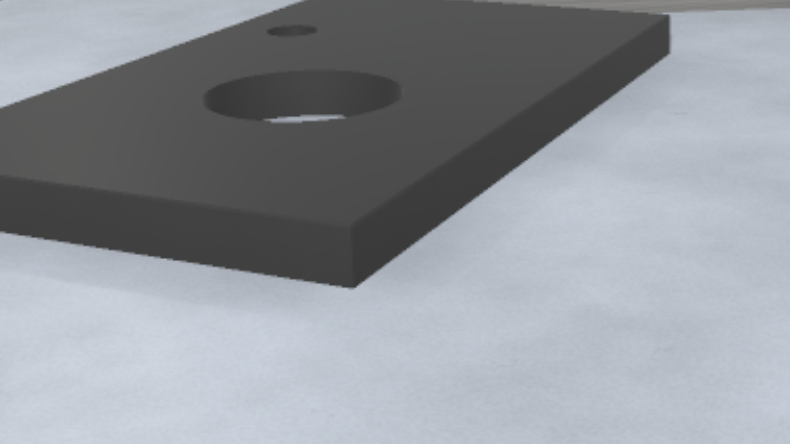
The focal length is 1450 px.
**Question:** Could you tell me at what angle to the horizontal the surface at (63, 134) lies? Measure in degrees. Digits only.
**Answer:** 0

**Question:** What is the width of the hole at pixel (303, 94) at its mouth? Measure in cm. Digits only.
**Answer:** 5

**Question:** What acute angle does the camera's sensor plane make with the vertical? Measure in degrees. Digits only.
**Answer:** 20

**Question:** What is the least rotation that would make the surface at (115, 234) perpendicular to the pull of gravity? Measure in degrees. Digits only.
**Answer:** 90

